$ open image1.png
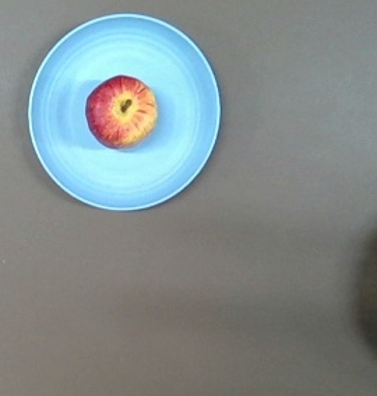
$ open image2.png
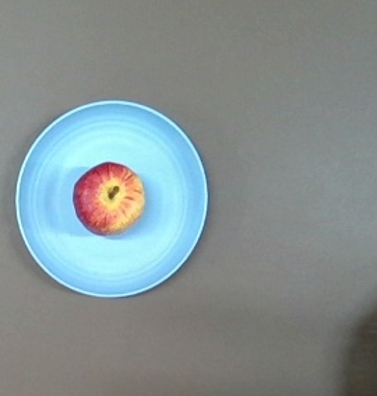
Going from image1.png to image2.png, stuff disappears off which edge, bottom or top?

bottom

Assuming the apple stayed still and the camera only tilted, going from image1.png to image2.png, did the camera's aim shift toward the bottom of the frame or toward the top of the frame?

toward the top of the frame

